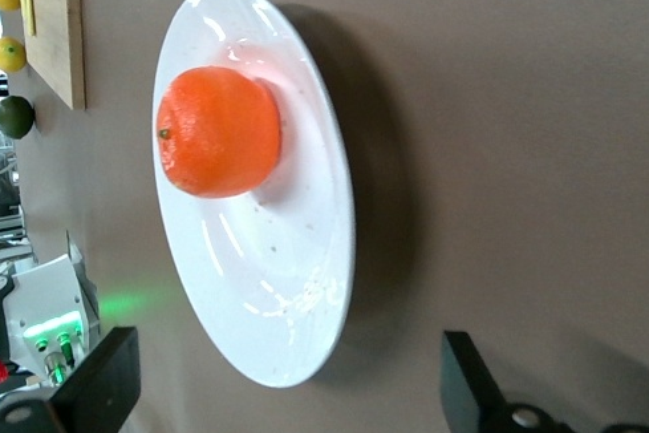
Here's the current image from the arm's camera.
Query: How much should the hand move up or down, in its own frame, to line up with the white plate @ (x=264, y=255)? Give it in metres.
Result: In the gripper frame, the vertical correction needed to align with the white plate @ (x=264, y=255) is 0.023 metres down.
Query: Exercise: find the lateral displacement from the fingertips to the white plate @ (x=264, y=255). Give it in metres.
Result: 0.028 metres left to line up with the white plate @ (x=264, y=255).
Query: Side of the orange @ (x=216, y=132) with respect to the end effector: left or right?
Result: Left.
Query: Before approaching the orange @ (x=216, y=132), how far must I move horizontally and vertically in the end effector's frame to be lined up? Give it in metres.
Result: Aligning the claw with the orange @ (x=216, y=132) in the gripper frame takes 0.045 metres left and 0.060 metres up.
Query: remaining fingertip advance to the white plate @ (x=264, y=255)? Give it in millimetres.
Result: It's 161 millimetres.
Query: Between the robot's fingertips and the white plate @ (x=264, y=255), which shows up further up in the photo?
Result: The white plate @ (x=264, y=255) is further up in the photo.
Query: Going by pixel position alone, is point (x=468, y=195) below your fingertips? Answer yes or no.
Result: No.
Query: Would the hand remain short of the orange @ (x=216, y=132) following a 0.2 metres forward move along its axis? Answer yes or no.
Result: No
